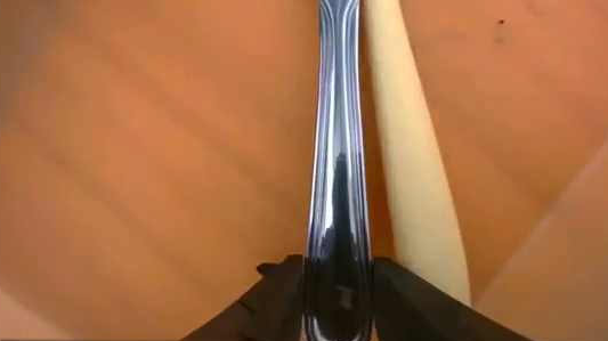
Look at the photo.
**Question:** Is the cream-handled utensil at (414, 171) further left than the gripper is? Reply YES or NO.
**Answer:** NO

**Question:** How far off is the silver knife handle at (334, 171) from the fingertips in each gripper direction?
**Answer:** The move is 0.1 inches left, 1.2 inches up and 0.1 inches forward.

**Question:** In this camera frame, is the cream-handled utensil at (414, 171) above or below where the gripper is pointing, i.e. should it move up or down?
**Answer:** Up, as the camera sees it.

